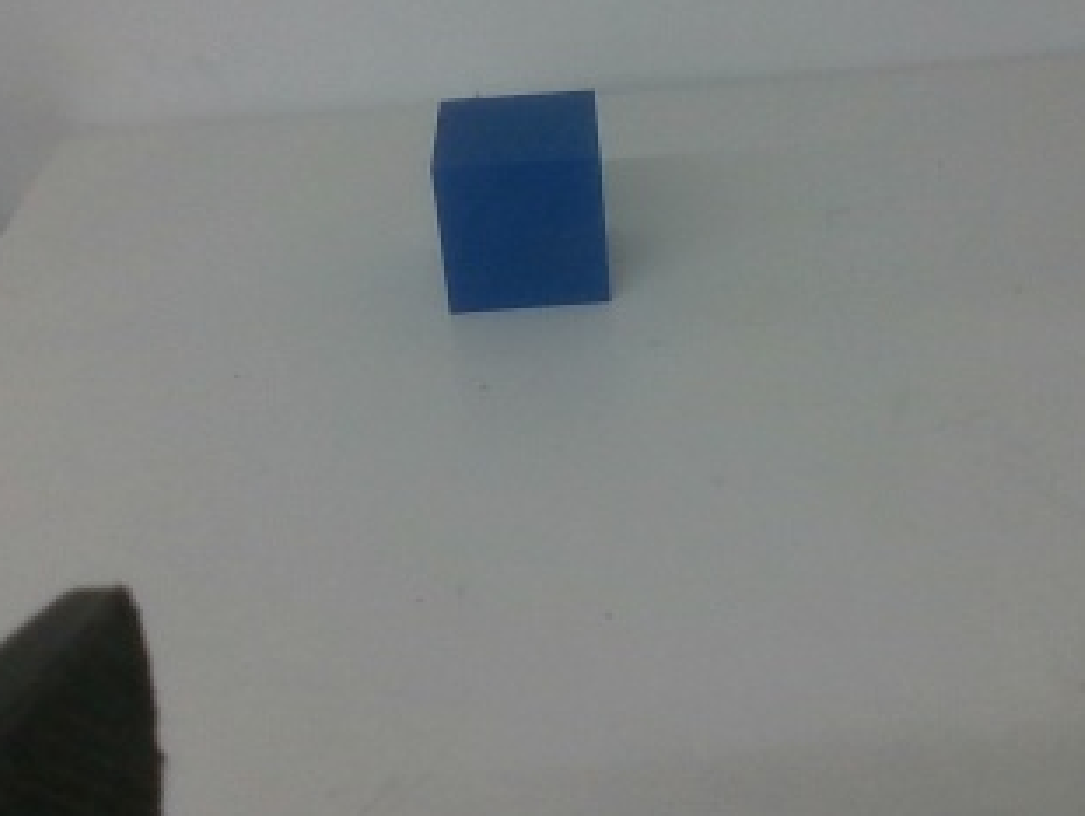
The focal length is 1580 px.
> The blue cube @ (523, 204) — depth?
47.2 cm
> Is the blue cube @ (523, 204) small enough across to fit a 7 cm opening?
Yep
